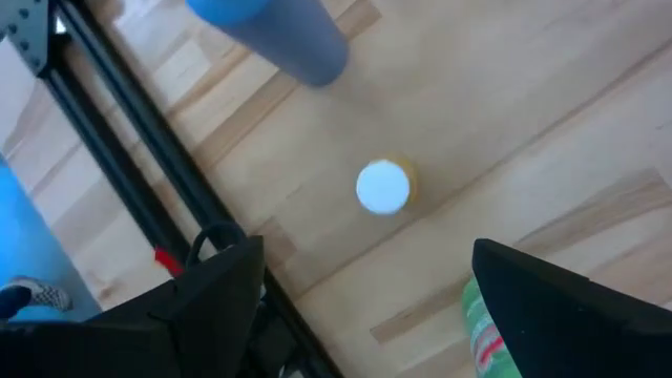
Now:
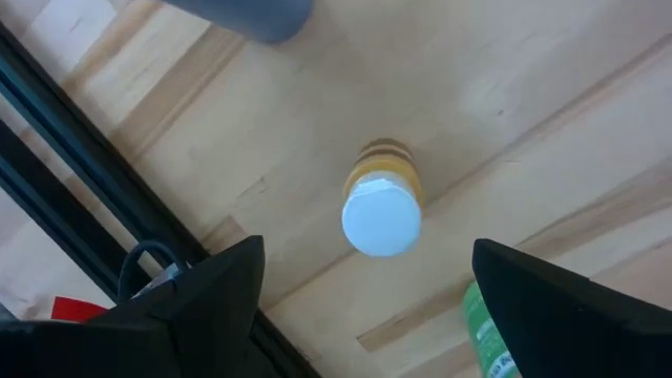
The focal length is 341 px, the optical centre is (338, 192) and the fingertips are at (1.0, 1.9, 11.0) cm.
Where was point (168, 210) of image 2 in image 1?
[227, 210]
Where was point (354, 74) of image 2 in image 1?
[378, 107]
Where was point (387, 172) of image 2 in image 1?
[391, 163]
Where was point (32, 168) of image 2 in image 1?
[132, 173]
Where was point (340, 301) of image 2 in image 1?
[358, 294]
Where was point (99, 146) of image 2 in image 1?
[184, 158]
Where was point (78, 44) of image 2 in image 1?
[182, 86]
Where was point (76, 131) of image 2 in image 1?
[171, 146]
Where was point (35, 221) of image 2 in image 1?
[129, 211]
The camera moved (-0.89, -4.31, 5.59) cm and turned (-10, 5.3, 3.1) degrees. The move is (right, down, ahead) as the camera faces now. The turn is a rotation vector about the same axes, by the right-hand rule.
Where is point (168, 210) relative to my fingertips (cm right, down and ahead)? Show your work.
In image 1: (227, 210)
Lens distortion: small
Corrected for the turn = (227, 210) rotated by (10, -5.3, -3.1) degrees = (190, 157)
Shift in y = 157 − 210 = -53 px
Pixels from centre = 157 − 192 = -35 px
Depth = (focal length × move down − pixels from centre × move ahead) / shift = (341 × (-4.31) − (-35) × 5.59) / (-53) = (-1469.71 − (-195.65)) / (-53) = -1274.06 / (-53) = 24.0 cm
Right of the camera = (x − centre x) × depth / focal length = (168 − 338) × 24.0 / 341 = -12.0 cm
Down from the camera = (y − centre y) × depth / focal length = (210 − 192) × 24.0 / 341 = 1.3 cm
From the fingertips = (right, down, depth) − fingertips = (-12.0, 1.3, 24.0) − (1.0, 1.9, 11.0) = (-13.0, -0.6, 13.0) cm
Between the fingers? no
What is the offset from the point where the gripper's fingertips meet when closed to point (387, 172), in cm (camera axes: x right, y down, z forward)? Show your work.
In image 1: (391, 163)
Lens distortion: small
Corrected for the turn = (391, 163) rotated by (10, -5.3, -3.1) degrees = (357, 100)
Shift in y = 100 − 172 = -72 px
Pixels from centre = 100 − 192 = -92 px
Depth = (focal length × move down − pixels from centre × move ahead) / shift = (341 × (-4.31) − (-92) × 5.59) / (-72) = (-1469.71 − (-514.28)) / (-72) = -955.43 / (-72) = 13.3 cm
Right of the camera = (x − centre x) × depth / focal length = (387 − 338) × 13.3 / 341 = 1.9 cm
Down from the camera = (y − centre y) × depth / focal length = (172 − 192) × 13.3 / 341 = -0.8 cm
From the fingertips = (right, down, depth) − fingertips = (1.9, -0.8, 13.3) − (1.0, 1.9, 11.0) = (0.9, -2.7, 2.3) cm
Between the fingers? no
